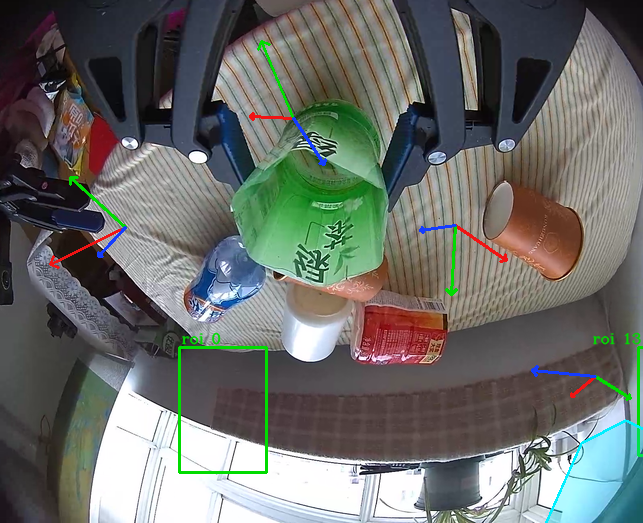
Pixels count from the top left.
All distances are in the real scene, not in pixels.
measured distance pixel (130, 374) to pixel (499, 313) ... 1.269 m
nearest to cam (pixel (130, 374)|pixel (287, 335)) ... pixel (287, 335)
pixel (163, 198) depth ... 0.232 m
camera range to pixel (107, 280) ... 0.721 m
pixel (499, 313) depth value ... 0.281 m
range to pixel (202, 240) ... 0.272 m
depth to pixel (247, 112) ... 0.160 m
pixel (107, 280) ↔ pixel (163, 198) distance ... 0.844 m
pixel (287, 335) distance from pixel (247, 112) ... 0.228 m
